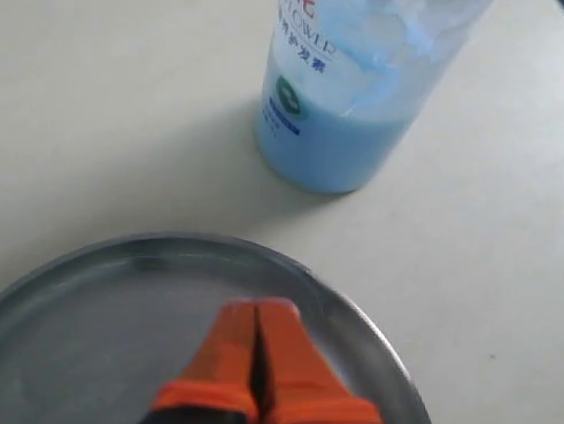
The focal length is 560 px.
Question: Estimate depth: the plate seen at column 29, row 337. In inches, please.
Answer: 11.4 in

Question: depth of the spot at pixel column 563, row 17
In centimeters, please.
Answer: 42.7 cm

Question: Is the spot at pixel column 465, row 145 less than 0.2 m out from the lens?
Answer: Nope

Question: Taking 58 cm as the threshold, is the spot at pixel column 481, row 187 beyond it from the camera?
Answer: Nope

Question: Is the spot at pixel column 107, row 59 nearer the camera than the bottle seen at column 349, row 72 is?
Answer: Nope

